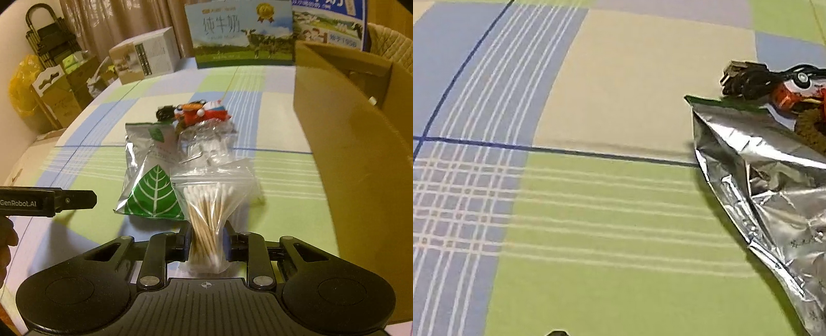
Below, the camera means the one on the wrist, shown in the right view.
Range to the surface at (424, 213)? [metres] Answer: It's 0.233 metres away.
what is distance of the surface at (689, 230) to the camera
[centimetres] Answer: Estimated at 23.4 centimetres.
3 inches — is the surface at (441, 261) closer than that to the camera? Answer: no
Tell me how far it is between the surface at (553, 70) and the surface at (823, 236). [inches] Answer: 8.3 inches
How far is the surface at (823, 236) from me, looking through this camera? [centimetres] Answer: It's about 19.9 centimetres away.
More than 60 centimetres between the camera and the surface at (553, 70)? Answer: no
